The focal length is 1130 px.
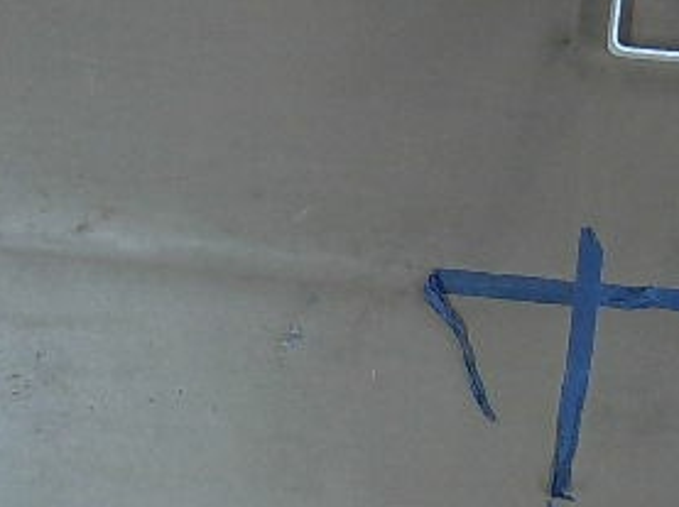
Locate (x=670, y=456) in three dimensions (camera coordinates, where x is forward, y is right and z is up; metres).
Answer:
(0.455, 0.136, -0.083)

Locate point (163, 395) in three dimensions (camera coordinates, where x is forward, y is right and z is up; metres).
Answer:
(0.470, -0.073, -0.059)

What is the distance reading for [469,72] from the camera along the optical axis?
0.46 m

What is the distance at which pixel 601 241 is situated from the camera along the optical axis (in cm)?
45.4

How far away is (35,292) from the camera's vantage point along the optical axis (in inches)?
18.61

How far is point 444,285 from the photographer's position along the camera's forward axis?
459mm

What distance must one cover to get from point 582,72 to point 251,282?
15.7 centimetres

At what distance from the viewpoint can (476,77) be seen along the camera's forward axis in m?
0.46

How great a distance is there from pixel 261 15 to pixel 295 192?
0.07 meters

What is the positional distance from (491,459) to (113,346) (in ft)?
0.53

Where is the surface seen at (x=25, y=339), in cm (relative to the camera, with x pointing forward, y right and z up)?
(47.4, -12.9, -3.6)

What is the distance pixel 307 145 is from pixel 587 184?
113 mm

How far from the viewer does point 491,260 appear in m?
0.46

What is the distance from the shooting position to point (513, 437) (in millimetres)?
459

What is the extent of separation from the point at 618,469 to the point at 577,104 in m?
0.15

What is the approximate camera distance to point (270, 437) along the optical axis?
1.533 ft

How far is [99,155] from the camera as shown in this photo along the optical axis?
18.46 inches

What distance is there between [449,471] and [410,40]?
175mm
